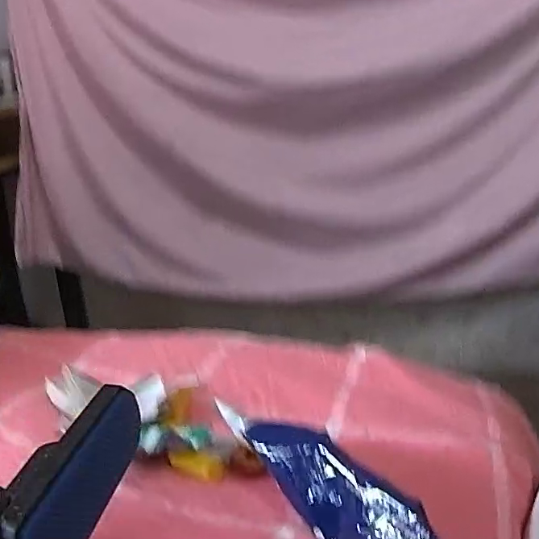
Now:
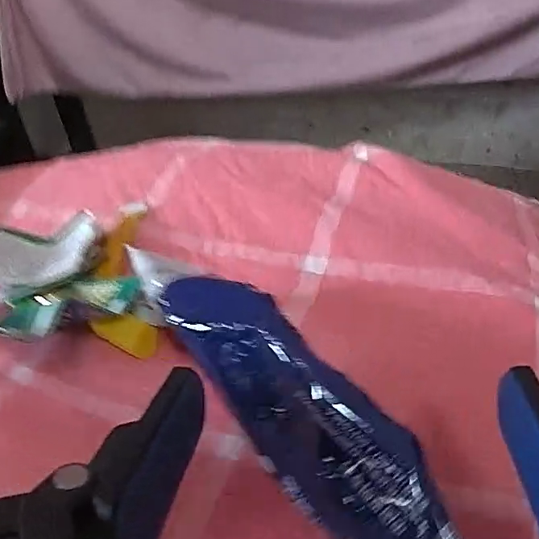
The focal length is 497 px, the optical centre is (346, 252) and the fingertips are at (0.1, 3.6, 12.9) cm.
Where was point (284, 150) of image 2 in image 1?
[301, 346]
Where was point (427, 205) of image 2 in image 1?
[413, 389]
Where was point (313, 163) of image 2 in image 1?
[326, 357]
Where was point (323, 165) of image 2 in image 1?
[333, 359]
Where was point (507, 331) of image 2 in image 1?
[473, 470]
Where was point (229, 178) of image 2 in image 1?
[263, 364]
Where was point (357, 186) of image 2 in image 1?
[360, 375]
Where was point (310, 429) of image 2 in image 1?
[352, 502]
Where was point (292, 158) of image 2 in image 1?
[309, 353]
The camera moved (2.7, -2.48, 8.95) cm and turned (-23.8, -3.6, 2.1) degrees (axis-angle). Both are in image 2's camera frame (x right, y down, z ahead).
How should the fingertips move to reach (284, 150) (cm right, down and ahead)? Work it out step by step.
Match in image 1: (301, 346)
Lens distortion: small
Corrected for the turn = (301, 346) rotated by (23.8, 3.6, -2.1) degrees = (332, 137)
Parallax in x = 332 - 284 = 48 px
Pixels from centre = 332 - 346 = -14 px
Depth = (focal length * move right - pixels from centre * move ahead) / parallax = (497 * 2.7 - (-14) * 8.95) / 48 = (1341.9 - (-125.3)) / 48 = 1467.2 / 48 = 30.6 cm
Right of the camera ≈ -3.9 cm
Down from the camera ≈ -6.4 cm
Offset = (right, down, depth) - fingertips = (-3.9, -6.4, 30.6) - (0.1, 3.6, 12.9) = (-4.0, -10.0, 17.7) cm
Would the fingertips close on that exact spot? no
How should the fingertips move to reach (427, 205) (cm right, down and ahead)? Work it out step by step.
Match in image 1: (413, 389)
Lens distortion: too large to triangulate
Depth ≈ 24.9 cm
Right of the camera = (x - centre x) * depth / focal length = (427 - 346) * 24.9 / 497 = 4.1 cm
Down from the camera = (y - centre y) * depth / focal length = (205 - 252) * 24.9 / 497 = -2.4 cm
Offset = (right, down, depth) - fingertips = (4.1, -2.4, 24.9) - (0.1, 3.6, 12.9) = (4.0, -6.0, 12.0) cm
Would the fingertips close on that exact spot? no
